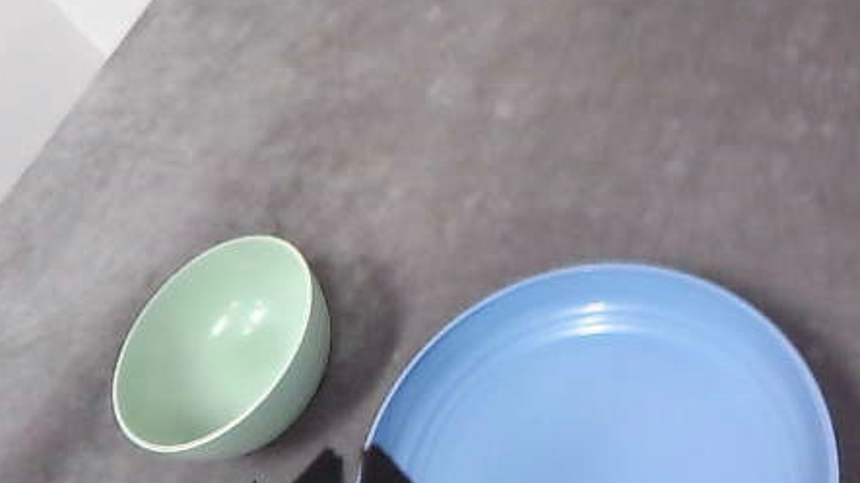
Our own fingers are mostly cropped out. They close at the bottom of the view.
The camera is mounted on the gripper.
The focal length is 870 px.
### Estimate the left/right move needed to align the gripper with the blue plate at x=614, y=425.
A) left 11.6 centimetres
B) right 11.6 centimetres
B) right 11.6 centimetres

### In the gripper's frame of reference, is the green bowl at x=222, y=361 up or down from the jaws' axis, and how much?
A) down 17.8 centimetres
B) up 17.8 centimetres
A) down 17.8 centimetres

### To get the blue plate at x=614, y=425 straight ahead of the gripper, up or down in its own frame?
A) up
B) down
B) down

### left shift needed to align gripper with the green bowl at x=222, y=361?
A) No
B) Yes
B) Yes

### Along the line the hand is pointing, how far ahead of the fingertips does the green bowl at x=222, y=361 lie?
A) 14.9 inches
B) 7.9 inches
A) 14.9 inches

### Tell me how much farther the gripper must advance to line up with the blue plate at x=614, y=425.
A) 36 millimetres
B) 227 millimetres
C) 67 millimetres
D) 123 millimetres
B) 227 millimetres

